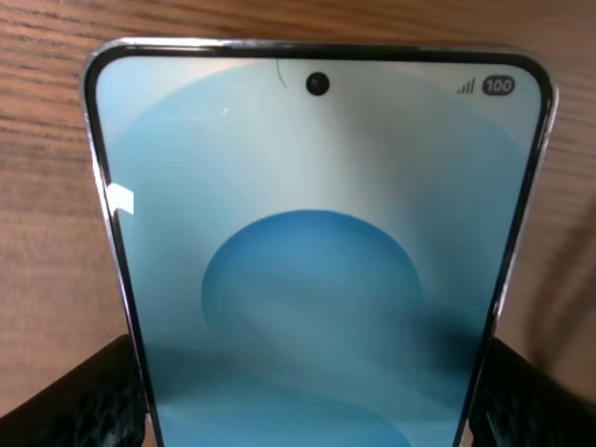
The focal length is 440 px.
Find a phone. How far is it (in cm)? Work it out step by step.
Pixel: (315, 169)
Endpoints: (111, 242), (517, 242)
Apparent size = 517 - 111 = 406 px
Real size ≈ 7.2 cm
Distance from the camera = focal length × real size / apparent size = 440 × 7.2 / 406 = 7.8 cm
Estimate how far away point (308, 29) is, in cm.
9.8
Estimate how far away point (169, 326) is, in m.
0.085
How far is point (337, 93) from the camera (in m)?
0.067
